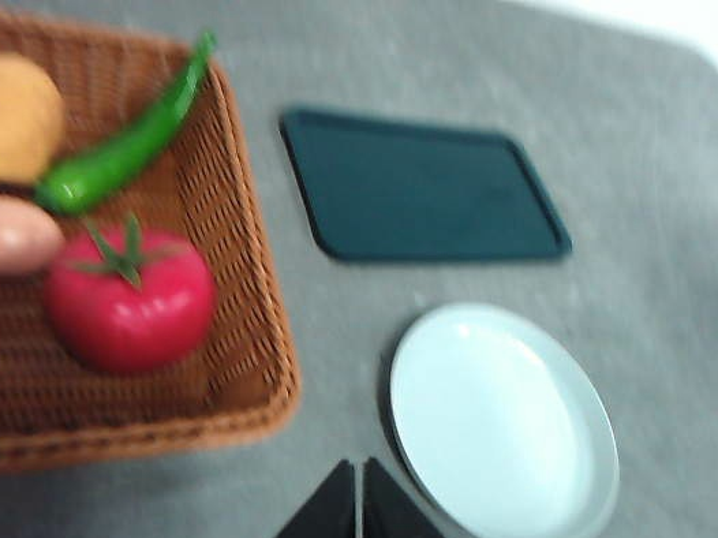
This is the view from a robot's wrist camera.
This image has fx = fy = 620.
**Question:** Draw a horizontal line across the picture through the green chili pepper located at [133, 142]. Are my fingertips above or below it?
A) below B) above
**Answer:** A

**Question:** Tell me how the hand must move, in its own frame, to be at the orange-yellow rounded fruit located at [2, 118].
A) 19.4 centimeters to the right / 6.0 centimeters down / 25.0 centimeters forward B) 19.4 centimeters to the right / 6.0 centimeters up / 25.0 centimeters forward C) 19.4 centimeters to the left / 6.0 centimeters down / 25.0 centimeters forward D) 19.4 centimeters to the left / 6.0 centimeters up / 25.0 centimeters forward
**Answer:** D

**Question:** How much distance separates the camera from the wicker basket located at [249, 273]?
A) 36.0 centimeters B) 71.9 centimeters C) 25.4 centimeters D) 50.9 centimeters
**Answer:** A

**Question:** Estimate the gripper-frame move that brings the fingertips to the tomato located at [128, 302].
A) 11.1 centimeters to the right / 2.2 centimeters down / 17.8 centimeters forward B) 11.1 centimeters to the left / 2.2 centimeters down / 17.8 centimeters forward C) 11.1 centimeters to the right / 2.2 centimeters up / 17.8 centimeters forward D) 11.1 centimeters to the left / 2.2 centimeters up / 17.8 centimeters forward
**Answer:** B

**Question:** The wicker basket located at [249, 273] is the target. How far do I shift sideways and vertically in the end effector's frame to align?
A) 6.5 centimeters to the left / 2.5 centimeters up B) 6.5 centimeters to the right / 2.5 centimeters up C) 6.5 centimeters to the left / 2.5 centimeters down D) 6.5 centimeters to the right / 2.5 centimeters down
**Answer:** C

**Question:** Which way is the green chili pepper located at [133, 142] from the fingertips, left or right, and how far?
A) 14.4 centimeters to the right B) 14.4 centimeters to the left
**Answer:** B

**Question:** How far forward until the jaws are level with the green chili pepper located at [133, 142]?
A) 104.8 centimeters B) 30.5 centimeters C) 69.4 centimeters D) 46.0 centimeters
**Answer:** B

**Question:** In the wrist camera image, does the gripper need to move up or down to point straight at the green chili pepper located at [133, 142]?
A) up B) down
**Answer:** A

